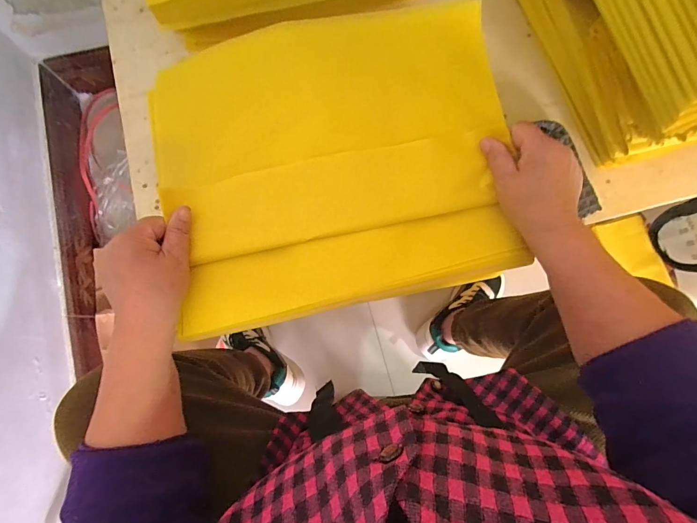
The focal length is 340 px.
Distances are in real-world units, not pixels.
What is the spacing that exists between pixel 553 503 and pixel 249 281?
277 mm

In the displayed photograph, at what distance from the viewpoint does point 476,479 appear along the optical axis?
0.184 meters

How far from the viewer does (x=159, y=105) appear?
36.8cm

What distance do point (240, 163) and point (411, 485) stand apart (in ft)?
1.018

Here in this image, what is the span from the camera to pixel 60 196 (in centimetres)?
78.1

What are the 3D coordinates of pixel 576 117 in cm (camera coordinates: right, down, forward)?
(30.0, -18.8, 45.5)

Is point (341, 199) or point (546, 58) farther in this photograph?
point (546, 58)

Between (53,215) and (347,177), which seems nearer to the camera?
(347,177)

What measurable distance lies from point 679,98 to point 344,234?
0.294m

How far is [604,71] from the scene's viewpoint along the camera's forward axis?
1.271ft

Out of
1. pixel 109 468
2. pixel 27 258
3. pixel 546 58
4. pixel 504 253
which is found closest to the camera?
pixel 109 468

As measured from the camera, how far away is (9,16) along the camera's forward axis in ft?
2.465

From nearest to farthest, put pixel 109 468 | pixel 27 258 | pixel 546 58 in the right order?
pixel 109 468 → pixel 546 58 → pixel 27 258

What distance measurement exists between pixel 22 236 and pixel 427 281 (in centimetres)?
77.2

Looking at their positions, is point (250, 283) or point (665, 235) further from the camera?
point (665, 235)

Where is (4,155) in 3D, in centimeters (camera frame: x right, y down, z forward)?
(-67.4, -20.7, 68.0)

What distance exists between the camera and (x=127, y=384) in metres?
0.275

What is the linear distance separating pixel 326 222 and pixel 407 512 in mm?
240

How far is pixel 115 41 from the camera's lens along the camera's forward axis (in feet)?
1.618

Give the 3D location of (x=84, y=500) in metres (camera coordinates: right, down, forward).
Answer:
(-0.195, 0.178, 0.251)

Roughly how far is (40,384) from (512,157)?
2.662 feet

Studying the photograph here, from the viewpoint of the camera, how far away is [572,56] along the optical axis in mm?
431

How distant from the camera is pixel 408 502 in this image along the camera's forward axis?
0.169 meters
